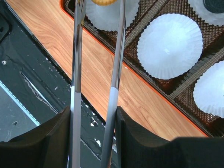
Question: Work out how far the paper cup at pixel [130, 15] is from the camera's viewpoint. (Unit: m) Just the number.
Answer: 0.242

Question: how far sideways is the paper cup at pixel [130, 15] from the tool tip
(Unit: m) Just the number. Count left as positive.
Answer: -0.051

